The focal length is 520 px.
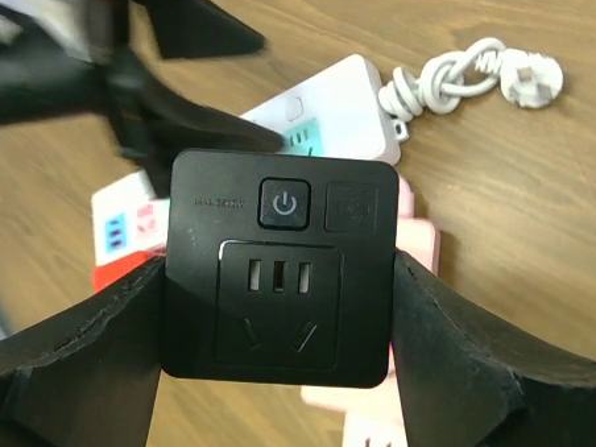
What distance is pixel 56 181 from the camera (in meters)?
0.600

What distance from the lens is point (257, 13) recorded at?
0.452m

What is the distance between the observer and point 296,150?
37.1cm

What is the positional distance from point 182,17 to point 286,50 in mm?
120

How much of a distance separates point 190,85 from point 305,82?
0.159m

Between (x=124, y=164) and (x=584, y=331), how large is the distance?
43.2 centimetres

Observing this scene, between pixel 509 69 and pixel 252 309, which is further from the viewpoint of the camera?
pixel 509 69

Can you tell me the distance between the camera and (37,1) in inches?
8.57

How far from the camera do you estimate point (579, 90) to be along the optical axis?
0.299 meters

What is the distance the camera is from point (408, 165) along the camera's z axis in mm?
354

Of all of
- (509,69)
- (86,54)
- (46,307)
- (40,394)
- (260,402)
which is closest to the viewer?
(40,394)

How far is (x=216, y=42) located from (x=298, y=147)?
0.091 meters

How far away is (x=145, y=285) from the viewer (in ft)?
0.402

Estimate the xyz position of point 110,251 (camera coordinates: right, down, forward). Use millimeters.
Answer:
(-169, 25, 471)

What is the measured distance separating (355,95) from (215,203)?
238 millimetres

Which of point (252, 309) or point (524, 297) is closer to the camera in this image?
point (252, 309)

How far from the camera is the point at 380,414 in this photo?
0.306 m

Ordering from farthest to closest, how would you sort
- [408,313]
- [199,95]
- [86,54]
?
[199,95], [86,54], [408,313]

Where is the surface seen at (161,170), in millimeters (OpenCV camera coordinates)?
(-76, -30, 291)

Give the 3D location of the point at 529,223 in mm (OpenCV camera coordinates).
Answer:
(136, 0, 306)

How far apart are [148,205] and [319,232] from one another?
0.348 metres

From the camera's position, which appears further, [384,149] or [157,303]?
[384,149]

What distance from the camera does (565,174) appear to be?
0.298 meters
